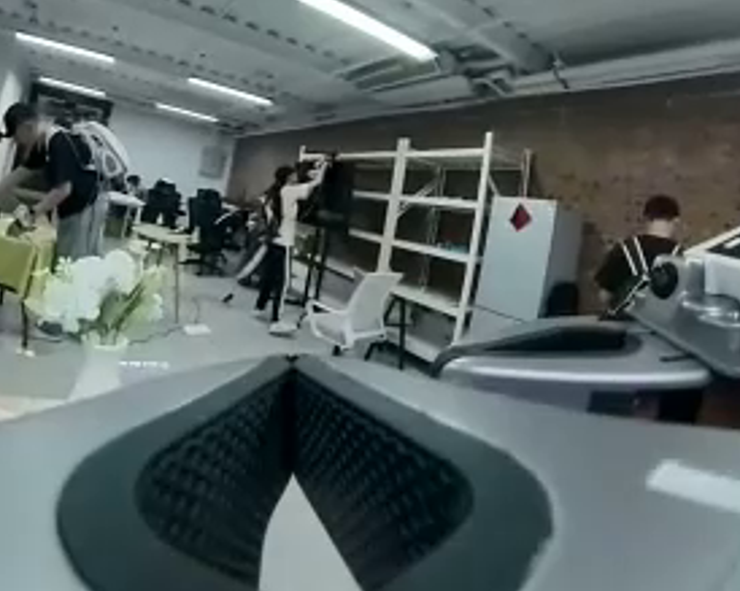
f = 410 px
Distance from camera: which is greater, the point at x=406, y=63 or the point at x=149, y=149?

The point at x=149, y=149

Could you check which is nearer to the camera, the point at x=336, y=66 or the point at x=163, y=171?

The point at x=336, y=66

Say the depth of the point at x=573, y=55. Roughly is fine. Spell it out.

Three hundred eight centimetres

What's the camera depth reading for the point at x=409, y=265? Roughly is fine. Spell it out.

Four hundred twenty-nine centimetres

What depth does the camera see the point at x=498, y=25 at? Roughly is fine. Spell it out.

Two hundred seventy centimetres

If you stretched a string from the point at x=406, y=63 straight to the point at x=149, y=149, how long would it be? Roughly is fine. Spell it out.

Three hundred forty-seven centimetres

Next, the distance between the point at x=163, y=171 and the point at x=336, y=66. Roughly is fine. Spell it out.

Two hundred seventy-one centimetres

